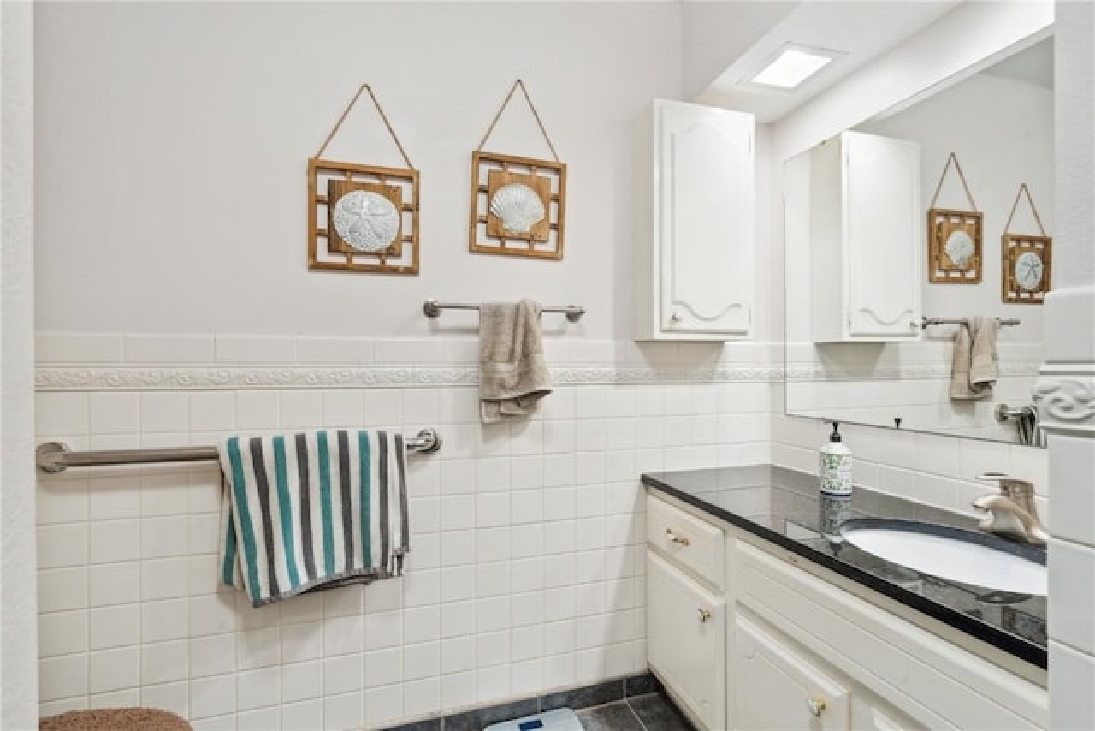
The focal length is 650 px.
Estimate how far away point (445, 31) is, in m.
1.693
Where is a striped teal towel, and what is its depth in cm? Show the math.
Position in the image: (312, 511)
Edge pixels: (221, 536), (406, 485)
Apparent size = √((406 − 221)² + (536 − 485)²) = 192 px
Actual size ≈ 44.5 cm
Depth = focal length × actual size / apparent size = 650 × 44.5 / 192 = 150.7 cm
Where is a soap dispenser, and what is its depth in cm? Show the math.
Position in the image: (835, 466)
Edge pixels: (834, 421), (839, 497)
Apparent size = √((839 − 834)² + (497 − 421)²) = 76 px
Actual size ≈ 18.1 cm
Depth = focal length × actual size / apparent size = 650 × 18.1 / 76 = 154.8 cm
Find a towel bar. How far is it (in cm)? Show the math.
Position in the image: (141, 456)
Edge pixels: (35, 459), (438, 442)
Apparent size = √((438 − 35)² + (459 − 442)²) = 403 px
Actual size ≈ 86.9 cm
Depth = focal length × actual size / apparent size = 650 × 86.9 / 403 = 140.2 cm
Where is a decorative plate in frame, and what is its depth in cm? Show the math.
Position in the image: (363, 211)
Edge pixels: (358, 89), (372, 271)
Apparent size = √((372 − 358)² + (271 − 89)²) = 183 px
Actual size ≈ 45.2 cm
Depth = focal length × actual size / apparent size = 650 × 45.2 / 183 = 160.5 cm
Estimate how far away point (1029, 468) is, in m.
1.304
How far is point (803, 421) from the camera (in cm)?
186.7
